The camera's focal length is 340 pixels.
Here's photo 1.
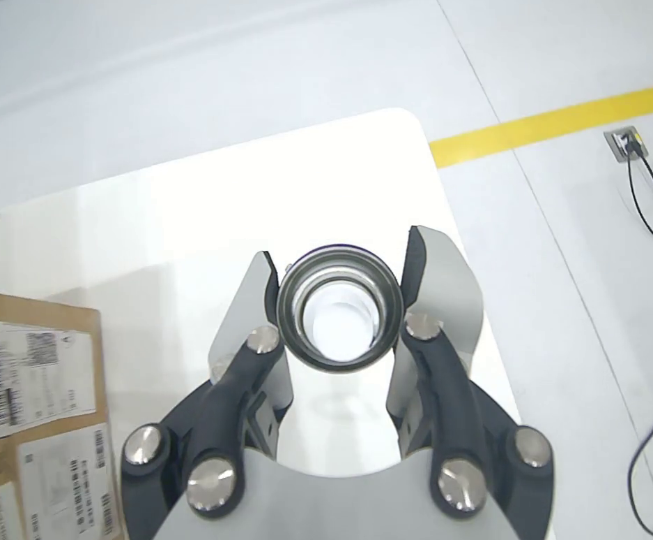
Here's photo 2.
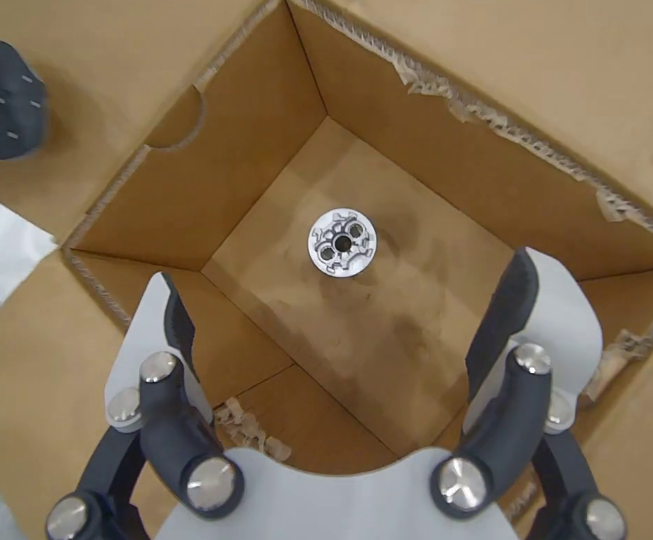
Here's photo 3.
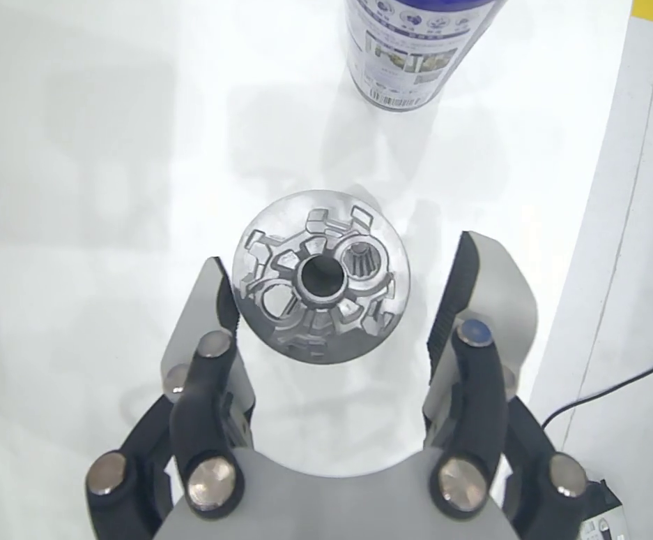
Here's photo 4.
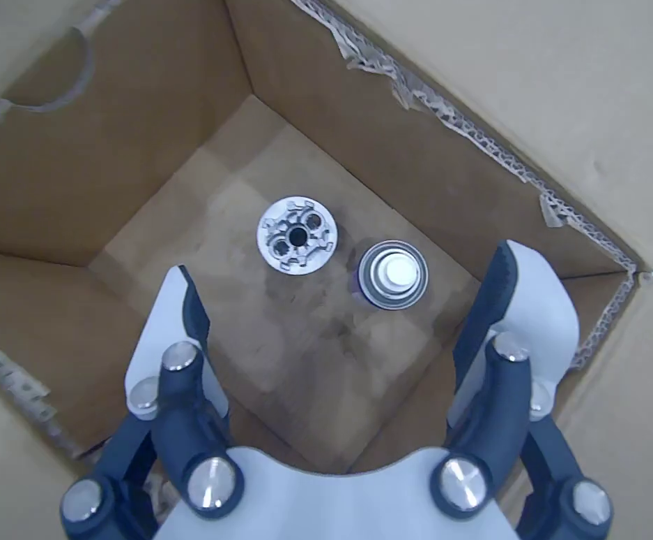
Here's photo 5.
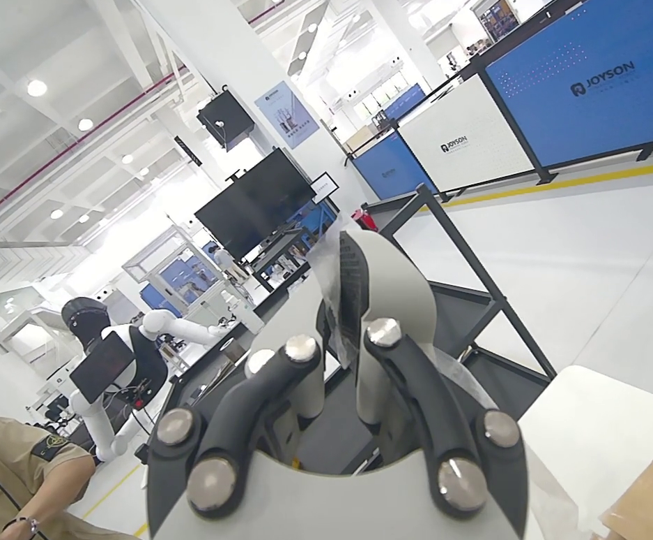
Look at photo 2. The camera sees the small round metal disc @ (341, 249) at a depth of 282 millimeters.
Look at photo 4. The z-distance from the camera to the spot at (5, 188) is 195 millimeters.
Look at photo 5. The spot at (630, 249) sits 1444 millimeters from the camera.
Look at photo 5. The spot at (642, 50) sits 1421 millimeters from the camera.
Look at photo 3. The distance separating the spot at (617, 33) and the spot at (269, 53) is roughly 160 millimeters.
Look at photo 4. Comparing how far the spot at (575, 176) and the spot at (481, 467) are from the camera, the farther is the spot at (575, 176).
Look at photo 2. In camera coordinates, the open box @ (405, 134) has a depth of 260 millimeters.
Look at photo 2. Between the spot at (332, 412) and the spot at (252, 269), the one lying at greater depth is the spot at (252, 269).
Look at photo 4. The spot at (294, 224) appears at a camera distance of 254 millimeters.
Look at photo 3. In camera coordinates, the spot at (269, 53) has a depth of 146 millimeters.
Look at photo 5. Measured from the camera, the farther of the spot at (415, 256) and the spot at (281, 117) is the spot at (281, 117).
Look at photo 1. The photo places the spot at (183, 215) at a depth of 367 millimeters.
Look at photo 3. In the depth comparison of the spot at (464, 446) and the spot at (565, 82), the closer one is the spot at (464, 446).
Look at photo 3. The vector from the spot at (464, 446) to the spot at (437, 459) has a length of 6 millimeters.
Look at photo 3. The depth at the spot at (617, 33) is 123 millimeters.
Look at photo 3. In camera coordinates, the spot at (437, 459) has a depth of 63 millimeters.
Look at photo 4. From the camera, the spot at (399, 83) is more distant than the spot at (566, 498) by 90 millimeters.
